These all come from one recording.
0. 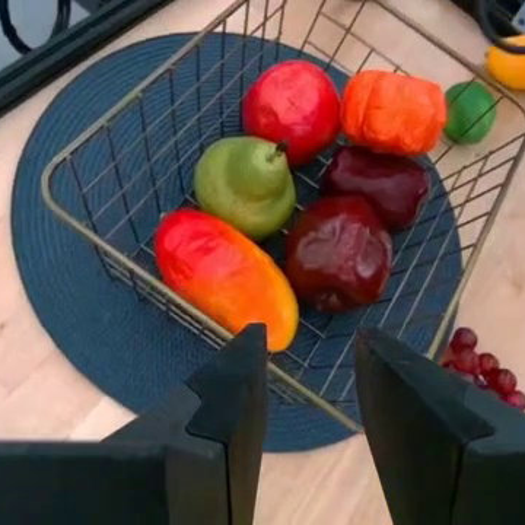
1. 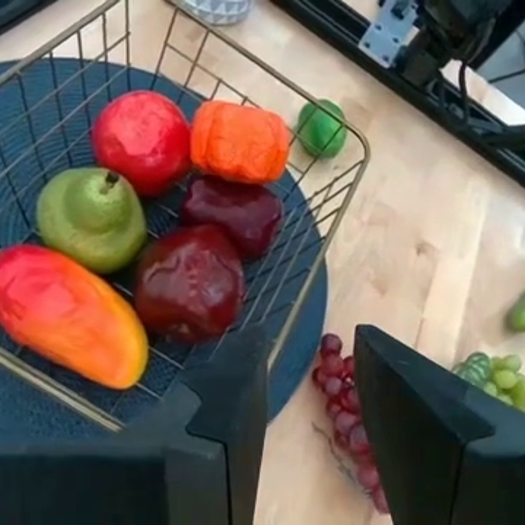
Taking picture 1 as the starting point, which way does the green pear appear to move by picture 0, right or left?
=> right
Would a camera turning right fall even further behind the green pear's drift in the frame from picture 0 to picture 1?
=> yes
